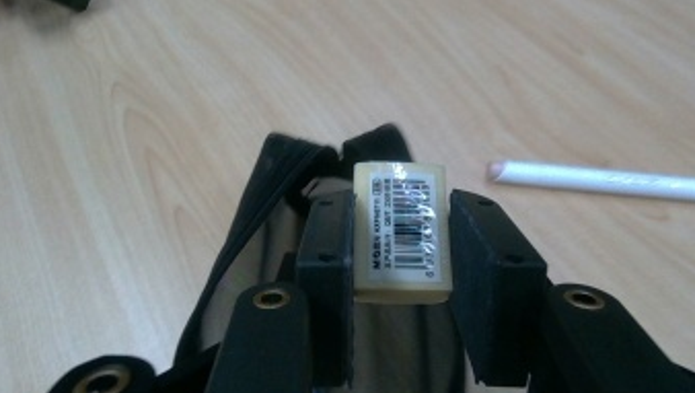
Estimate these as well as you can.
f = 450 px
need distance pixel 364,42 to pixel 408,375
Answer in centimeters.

22.7 centimeters

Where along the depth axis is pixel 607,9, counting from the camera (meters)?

0.332 meters

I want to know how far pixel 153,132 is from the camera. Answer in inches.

11.3 inches

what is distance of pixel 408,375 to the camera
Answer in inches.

8.0 inches

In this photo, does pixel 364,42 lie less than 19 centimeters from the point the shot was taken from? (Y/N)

N

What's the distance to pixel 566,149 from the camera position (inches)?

10.5 inches

